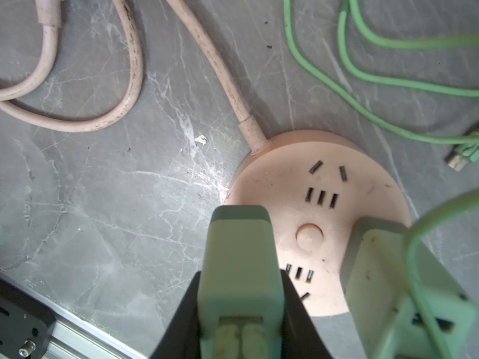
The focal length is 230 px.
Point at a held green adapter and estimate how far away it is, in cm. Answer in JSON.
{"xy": [239, 246], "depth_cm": 8.2}
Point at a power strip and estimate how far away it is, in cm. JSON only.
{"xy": [322, 180], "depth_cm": 11.7}
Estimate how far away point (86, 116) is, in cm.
15.9
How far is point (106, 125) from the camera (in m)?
0.154
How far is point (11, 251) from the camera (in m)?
0.201
